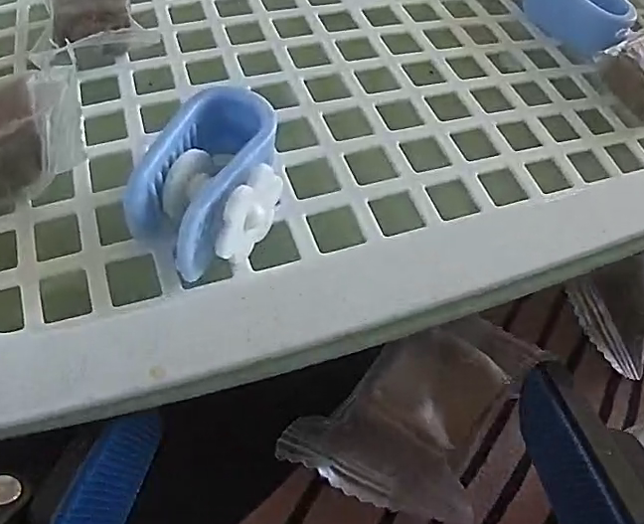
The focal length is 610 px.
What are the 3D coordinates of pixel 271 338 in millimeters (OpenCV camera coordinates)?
(-8, 12, 97)

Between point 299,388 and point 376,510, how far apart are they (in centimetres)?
3.1

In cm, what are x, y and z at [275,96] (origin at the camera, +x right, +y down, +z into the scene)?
(-1.3, -4.5, 16.4)

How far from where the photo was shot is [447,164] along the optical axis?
0.156m

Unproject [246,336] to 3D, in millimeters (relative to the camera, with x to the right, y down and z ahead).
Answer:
(-12, 12, 96)

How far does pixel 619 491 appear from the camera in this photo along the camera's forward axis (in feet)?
0.250

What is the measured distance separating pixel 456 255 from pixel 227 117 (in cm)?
6.0

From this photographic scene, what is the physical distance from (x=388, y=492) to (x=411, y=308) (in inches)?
1.43

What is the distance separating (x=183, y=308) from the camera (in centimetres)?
9.7

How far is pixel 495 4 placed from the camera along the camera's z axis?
0.206 m

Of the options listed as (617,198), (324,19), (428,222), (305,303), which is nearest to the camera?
(305,303)

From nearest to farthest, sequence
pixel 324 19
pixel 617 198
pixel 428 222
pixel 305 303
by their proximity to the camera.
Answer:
1. pixel 305 303
2. pixel 617 198
3. pixel 428 222
4. pixel 324 19

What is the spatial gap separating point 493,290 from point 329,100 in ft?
0.268

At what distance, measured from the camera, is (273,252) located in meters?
0.135

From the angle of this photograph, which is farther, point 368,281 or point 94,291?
point 94,291

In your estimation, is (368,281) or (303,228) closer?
(368,281)

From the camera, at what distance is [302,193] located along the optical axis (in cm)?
14.6

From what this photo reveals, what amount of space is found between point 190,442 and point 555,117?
137mm

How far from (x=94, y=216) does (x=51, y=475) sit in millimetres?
69

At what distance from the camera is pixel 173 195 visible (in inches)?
4.78

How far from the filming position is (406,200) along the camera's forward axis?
0.486ft

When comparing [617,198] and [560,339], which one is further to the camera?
[560,339]

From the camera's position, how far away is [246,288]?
10.0 centimetres
